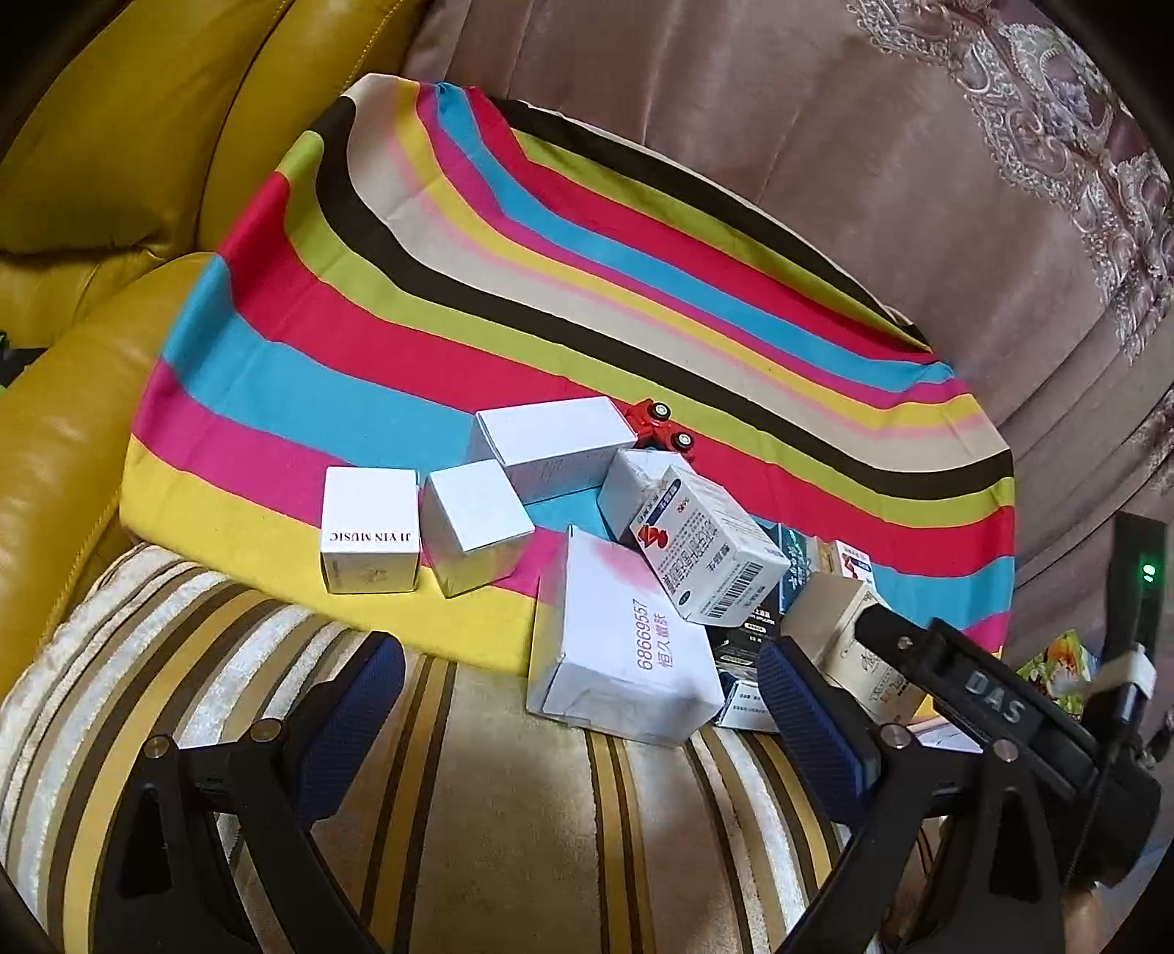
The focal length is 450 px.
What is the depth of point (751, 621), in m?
0.210
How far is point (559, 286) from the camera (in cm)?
40.8
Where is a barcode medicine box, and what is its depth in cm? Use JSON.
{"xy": [704, 558], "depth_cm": 17.9}
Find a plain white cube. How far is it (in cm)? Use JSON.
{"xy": [477, 539], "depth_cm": 17.3}
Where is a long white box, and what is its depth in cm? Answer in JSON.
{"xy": [558, 448], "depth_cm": 22.3}
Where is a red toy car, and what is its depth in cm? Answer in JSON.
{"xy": [660, 426], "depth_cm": 27.8}
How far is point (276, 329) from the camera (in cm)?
23.2
